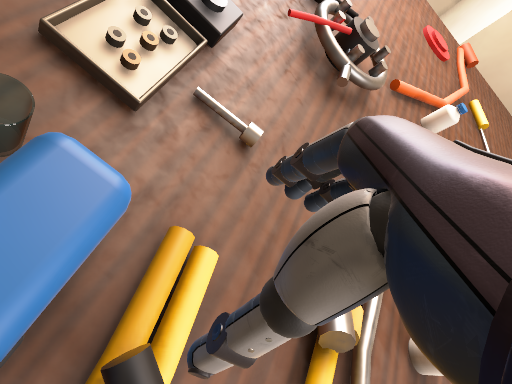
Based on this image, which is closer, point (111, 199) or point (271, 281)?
point (271, 281)

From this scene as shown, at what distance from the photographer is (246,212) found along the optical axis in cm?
51.3

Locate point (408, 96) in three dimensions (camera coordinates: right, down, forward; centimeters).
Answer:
(53.1, -33.2, 113.3)

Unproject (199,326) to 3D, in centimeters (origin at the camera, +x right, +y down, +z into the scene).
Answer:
(-7.0, 16.6, 40.2)

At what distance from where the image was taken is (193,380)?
0.375 metres

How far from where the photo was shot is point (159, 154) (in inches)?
18.00

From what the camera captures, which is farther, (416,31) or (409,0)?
(409,0)

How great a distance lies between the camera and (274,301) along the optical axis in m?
0.091

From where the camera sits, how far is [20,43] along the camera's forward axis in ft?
1.304

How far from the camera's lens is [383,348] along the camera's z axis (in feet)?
1.928

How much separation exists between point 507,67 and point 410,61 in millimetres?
1440

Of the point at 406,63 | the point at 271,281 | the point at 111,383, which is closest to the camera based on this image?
the point at 271,281

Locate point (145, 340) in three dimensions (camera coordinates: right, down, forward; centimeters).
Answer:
(-11.3, 15.1, 33.2)

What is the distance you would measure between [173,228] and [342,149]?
0.326m

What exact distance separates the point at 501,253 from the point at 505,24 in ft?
8.949

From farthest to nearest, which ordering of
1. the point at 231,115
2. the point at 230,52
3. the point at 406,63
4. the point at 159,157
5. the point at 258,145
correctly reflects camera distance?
the point at 406,63, the point at 230,52, the point at 258,145, the point at 231,115, the point at 159,157

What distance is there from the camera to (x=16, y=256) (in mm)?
229

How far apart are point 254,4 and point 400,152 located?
2.617 feet

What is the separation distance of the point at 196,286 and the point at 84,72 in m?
0.318

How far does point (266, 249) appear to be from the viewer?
51.0 cm

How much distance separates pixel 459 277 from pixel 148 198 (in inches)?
16.13

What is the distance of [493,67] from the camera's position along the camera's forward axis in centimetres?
223.0
